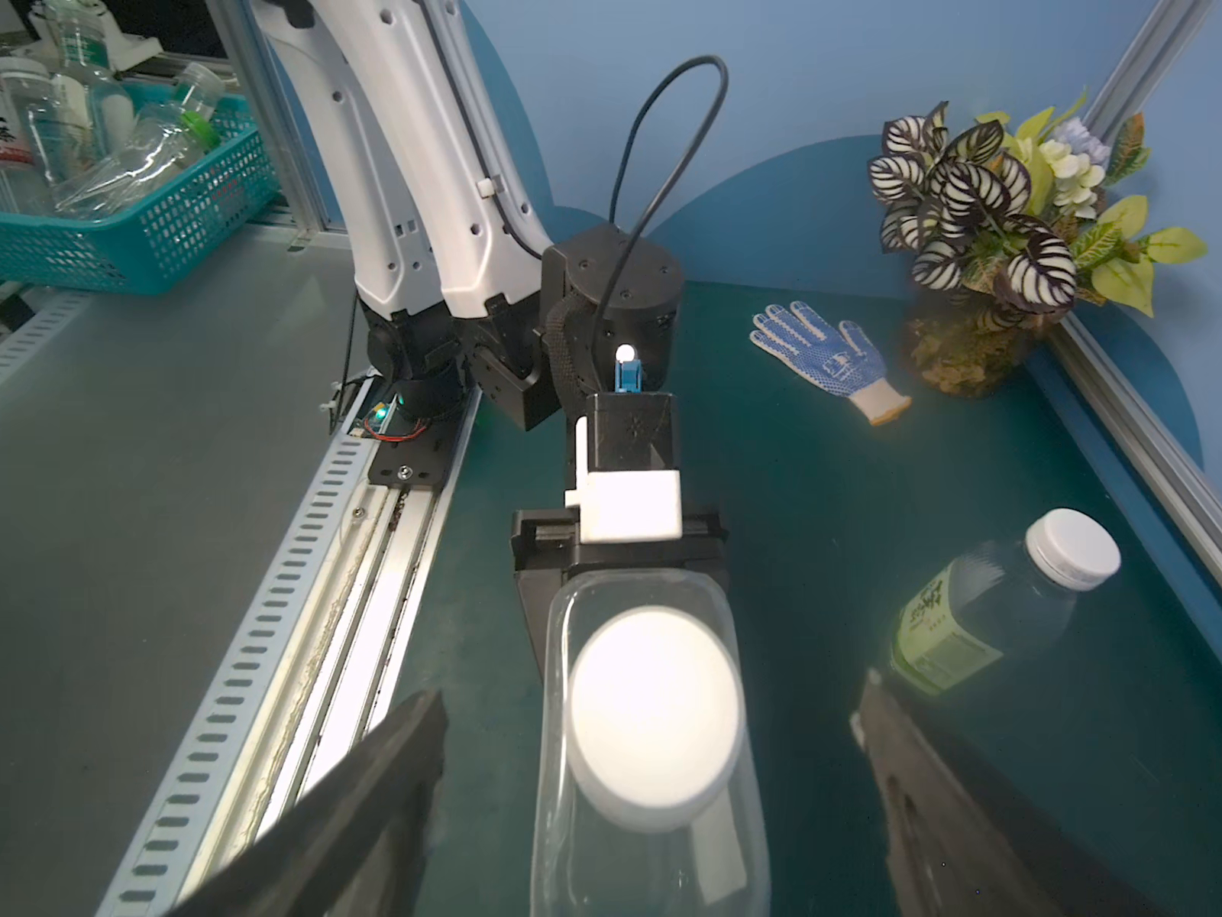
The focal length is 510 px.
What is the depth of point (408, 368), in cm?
46.0
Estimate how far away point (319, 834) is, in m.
0.06
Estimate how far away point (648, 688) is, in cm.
11.1
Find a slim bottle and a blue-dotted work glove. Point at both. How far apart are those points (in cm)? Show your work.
Slim bottle: pixel (994, 609), depth ≈ 32.6 cm
Blue-dotted work glove: pixel (837, 358), depth ≈ 69.4 cm
Gap across the image ≈ 20.0 cm
Depth gap = 69.4 - 32.6 = 36.8 cm
Total distance = √(gap across the image² + depth gap²) = √(20.0² + 36.8²) = 41.9 cm
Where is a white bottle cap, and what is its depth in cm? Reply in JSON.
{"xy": [1071, 545], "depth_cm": 29.4}
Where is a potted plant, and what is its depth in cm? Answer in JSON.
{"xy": [1020, 237], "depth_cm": 47.9}
